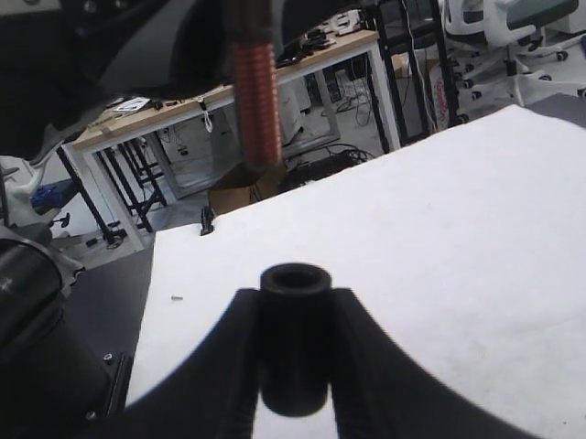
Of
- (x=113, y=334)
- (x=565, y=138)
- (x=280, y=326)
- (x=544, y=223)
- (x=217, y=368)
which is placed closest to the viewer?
(x=217, y=368)

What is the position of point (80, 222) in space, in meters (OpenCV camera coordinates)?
(-1.226, 0.136, 2.607)

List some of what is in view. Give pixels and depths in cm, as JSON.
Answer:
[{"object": "sleeve", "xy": [295, 341], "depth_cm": 10.4}]

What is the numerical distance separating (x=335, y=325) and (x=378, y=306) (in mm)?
333

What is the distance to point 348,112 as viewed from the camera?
10.069ft

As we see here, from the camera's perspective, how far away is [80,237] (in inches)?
101.40

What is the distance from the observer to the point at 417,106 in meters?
2.136

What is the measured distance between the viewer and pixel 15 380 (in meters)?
0.350

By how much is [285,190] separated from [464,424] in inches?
75.55

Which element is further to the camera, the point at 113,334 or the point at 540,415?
the point at 113,334

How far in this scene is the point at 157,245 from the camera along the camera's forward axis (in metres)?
0.685

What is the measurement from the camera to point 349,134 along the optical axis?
2.685 meters

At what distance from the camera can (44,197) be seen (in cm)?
225.6

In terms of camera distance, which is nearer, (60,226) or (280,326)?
(280,326)

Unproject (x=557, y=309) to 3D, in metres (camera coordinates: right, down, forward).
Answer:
(0.205, 0.086, 0.354)

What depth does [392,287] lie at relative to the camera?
0.436 meters

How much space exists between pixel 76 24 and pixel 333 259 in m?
0.418
